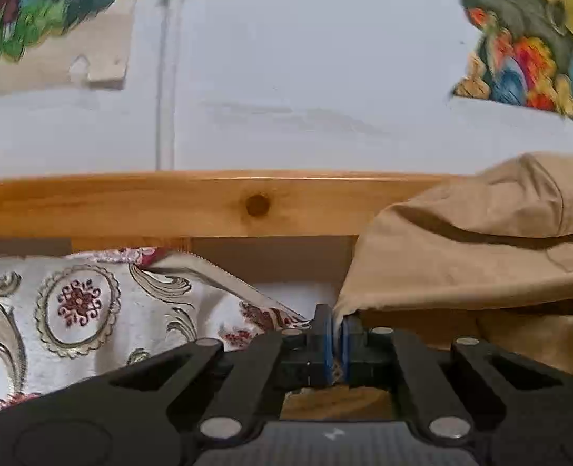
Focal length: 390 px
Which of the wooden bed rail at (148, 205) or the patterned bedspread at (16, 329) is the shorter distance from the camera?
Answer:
The patterned bedspread
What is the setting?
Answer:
It is indoors, by a wooden rail in front of a white wall.
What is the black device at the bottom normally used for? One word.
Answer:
Gripping
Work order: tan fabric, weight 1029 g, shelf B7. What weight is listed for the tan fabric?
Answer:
The listed weight of the tan fabric is 1029 g.
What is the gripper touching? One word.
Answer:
Fabric
